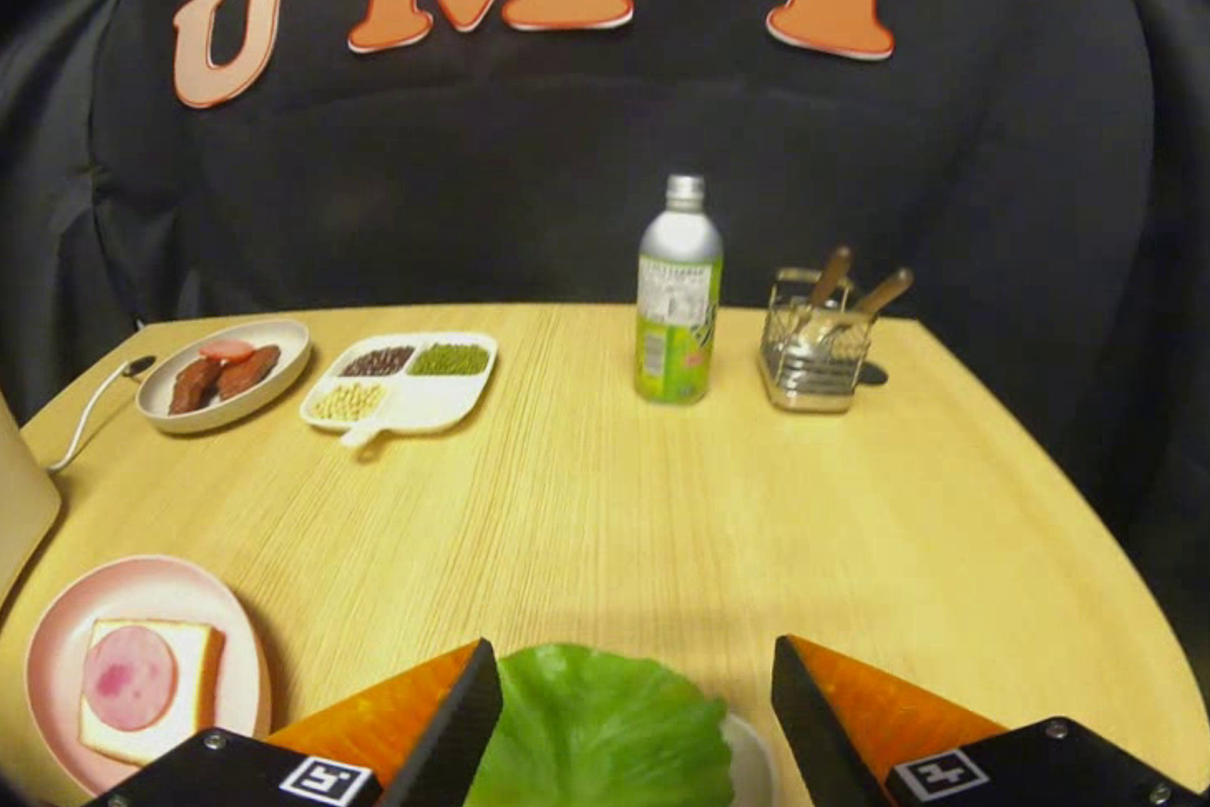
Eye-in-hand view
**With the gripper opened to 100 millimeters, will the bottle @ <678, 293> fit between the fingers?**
yep

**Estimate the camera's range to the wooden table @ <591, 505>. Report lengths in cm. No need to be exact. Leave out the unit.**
34

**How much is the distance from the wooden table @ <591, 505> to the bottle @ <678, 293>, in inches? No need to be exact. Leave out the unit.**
7

